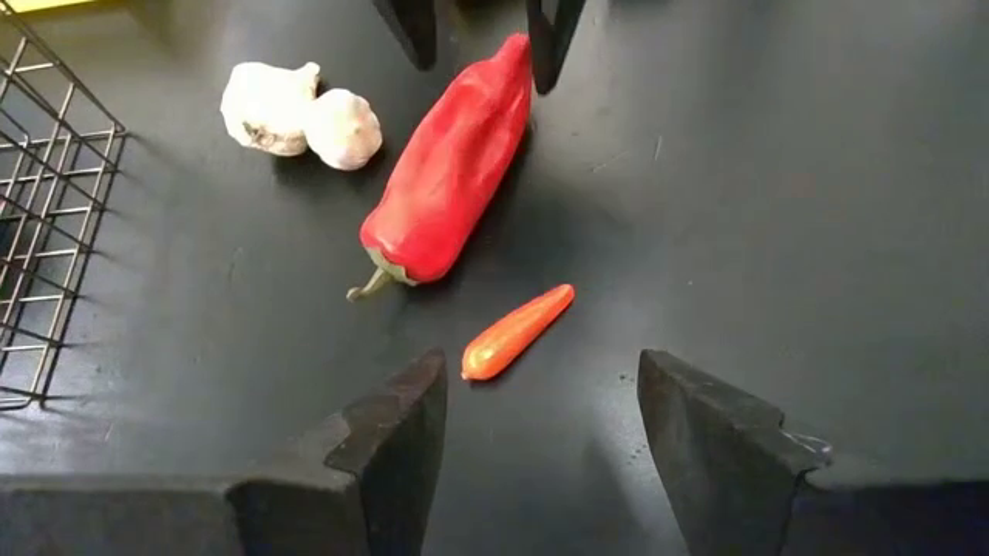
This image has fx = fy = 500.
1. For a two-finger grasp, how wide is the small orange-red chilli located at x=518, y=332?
1.5 cm.
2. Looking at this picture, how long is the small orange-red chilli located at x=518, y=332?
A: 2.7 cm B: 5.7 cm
B
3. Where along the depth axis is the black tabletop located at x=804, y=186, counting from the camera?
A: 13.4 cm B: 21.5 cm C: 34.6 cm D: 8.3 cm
B
